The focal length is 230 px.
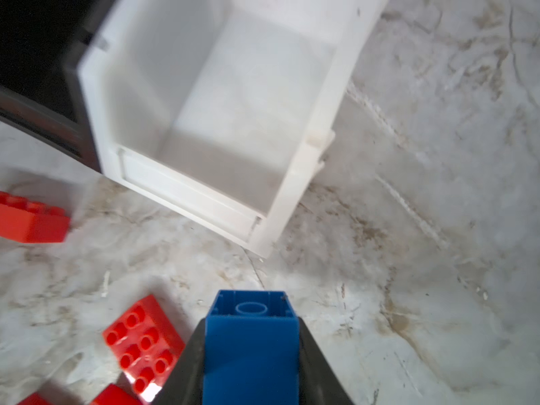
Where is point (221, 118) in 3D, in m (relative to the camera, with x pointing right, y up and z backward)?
(-0.039, 0.063, -0.178)

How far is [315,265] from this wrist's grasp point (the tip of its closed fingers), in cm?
8.8

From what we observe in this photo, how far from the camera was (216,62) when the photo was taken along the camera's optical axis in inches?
7.24

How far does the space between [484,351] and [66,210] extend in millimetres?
323

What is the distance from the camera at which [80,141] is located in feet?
0.443

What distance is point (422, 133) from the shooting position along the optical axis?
0.618 ft

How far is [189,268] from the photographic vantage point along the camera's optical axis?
16.8cm

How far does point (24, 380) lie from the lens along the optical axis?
152 millimetres

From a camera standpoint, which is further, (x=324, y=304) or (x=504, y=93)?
(x=504, y=93)

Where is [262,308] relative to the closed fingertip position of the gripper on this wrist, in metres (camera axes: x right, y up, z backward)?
(0.006, 0.008, -0.002)

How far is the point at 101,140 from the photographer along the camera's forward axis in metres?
0.129

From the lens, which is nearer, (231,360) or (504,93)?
(231,360)

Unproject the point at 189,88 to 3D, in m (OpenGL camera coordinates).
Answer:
(-0.065, 0.086, -0.177)

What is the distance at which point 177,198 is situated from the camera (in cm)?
14.1

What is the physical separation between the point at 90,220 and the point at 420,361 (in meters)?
0.261

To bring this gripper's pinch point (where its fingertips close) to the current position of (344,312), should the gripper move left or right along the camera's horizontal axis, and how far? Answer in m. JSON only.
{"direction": "right", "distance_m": 0.062}

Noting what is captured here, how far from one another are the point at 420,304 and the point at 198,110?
0.214 m

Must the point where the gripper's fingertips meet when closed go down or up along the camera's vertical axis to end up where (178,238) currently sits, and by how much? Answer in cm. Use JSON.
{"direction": "up", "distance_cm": 2.4}

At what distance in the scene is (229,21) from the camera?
0.620ft

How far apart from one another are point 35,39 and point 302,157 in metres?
0.263

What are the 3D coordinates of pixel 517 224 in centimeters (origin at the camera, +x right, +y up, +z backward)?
(17.9, -1.5, -18.2)

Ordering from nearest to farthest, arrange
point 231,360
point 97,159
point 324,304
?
point 231,360 < point 97,159 < point 324,304

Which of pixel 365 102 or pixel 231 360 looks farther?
pixel 365 102

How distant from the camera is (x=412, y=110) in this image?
0.191 m

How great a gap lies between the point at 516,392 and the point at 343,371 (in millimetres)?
113

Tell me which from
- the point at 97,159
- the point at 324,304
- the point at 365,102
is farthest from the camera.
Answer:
the point at 365,102

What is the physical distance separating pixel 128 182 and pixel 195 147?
56mm
